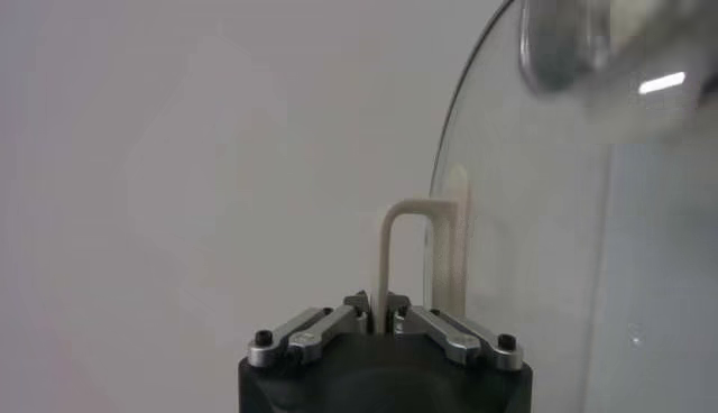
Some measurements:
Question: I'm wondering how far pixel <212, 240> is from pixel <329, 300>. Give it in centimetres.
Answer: Looks like 19 cm.

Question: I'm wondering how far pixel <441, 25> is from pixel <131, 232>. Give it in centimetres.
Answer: Looks like 54 cm.

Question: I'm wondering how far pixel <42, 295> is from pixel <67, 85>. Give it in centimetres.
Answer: Looks like 30 cm.

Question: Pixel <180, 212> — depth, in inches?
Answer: Close to 21 in.

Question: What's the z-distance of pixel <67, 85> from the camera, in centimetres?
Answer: Close to 53 cm.

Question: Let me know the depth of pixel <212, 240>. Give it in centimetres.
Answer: Approximately 52 cm.

